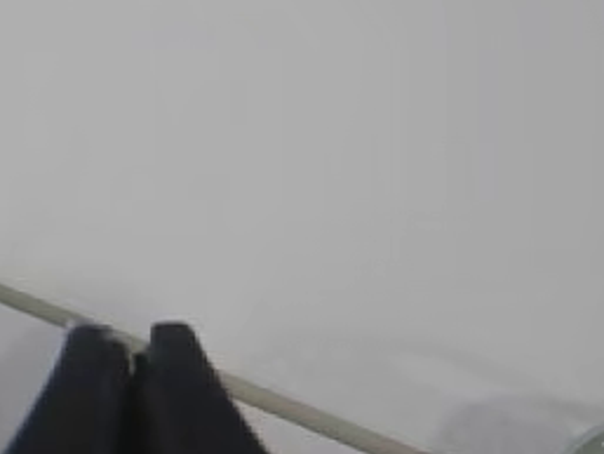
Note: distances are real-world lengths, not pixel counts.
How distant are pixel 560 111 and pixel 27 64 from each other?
0.779 feet

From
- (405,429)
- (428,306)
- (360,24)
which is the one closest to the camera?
(405,429)

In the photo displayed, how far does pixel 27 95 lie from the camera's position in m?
0.491

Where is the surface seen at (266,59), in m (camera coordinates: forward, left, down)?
(0.527, 0.016, -0.076)

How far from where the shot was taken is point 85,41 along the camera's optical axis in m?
0.518

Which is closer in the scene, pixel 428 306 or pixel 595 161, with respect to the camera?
pixel 428 306

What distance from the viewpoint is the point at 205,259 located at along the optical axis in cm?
44.8

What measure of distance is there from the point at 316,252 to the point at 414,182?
5.9 centimetres

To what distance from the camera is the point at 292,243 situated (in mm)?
459

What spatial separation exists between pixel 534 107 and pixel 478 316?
12.3cm

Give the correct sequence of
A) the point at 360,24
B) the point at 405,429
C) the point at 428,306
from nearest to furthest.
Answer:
the point at 405,429 < the point at 428,306 < the point at 360,24

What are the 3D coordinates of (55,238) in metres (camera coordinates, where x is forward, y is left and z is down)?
(0.444, 0.096, 0.005)

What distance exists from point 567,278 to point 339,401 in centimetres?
10.9

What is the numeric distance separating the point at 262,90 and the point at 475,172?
9.8cm

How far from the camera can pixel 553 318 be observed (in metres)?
0.455

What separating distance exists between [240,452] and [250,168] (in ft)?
1.287

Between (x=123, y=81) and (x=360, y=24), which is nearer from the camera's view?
(x=123, y=81)

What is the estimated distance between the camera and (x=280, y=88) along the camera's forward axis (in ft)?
1.691

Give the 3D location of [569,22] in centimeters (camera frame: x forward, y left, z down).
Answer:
(57.2, -12.7, -9.9)

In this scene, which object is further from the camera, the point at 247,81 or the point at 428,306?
the point at 247,81

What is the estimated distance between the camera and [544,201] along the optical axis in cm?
49.3

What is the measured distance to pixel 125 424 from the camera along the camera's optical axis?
97 millimetres

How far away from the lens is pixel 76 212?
454mm
